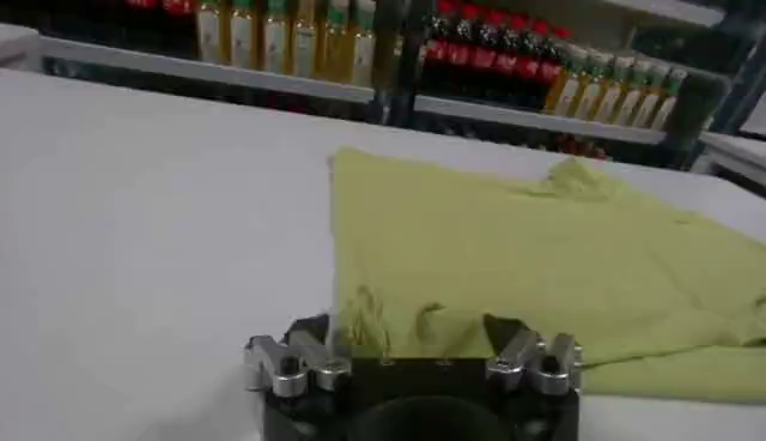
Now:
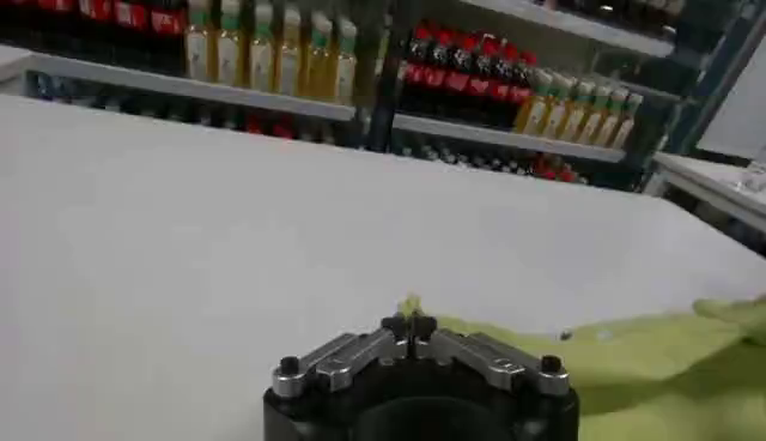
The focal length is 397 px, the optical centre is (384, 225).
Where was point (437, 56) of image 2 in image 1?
[461, 32]
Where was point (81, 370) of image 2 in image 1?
[28, 371]
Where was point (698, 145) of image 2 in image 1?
[743, 128]
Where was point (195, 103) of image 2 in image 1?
[210, 86]
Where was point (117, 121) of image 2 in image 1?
[116, 95]
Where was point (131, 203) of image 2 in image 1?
[120, 176]
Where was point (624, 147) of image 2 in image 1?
[664, 129]
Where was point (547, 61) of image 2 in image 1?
[579, 38]
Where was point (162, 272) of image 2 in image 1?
[146, 252]
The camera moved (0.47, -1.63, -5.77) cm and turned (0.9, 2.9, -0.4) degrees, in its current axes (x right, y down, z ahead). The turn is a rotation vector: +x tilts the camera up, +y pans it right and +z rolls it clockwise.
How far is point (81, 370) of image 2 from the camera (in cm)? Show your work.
Same point in image 1: (28, 371)
Lens distortion: small
Corrected for the turn = (28, 371) rotated by (-0.9, -2.9, 0.4) degrees = (-13, 383)
Parallax in x = -13 - 81 = -94 px
Pixels from centre = -13 - 384 = -397 px
Depth = (focal length * move right - pixels from centre * move ahead) / parallax = (397 * 0.47 - (-397) * (-5.77)) / (-94) = (186.59 - 2290.69) / (-94) = -2104.1 / (-94) = 22.4 cm
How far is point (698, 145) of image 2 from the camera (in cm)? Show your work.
Same point in image 1: (743, 128)
Lens distortion: small
Corrected for the turn = (743, 128) rotated by (-0.9, -2.9, 0.4) degrees = (707, 141)
Parallax in x = 707 - 698 = 9 px, too small to triangulate
Depth by eye: about 228.4 cm
